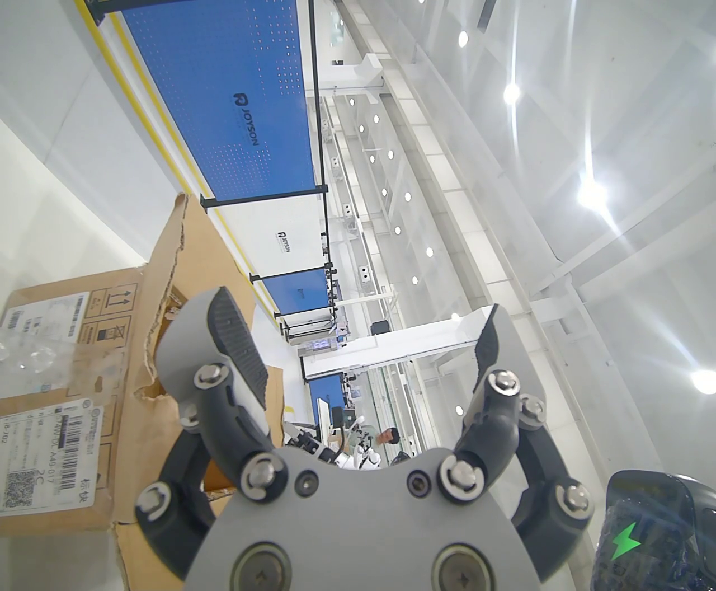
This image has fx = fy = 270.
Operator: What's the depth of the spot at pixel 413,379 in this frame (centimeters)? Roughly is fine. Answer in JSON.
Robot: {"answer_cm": 741}
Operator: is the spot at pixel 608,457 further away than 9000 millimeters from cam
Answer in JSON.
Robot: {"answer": false}
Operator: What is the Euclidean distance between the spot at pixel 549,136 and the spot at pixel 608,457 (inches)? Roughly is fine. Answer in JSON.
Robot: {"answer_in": 213}
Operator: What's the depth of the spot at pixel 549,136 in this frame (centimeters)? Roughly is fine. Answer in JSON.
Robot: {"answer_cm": 415}
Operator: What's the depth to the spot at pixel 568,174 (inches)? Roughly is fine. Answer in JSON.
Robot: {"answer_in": 158}
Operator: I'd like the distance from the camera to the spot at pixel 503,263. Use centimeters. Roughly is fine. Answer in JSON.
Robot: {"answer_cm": 540}
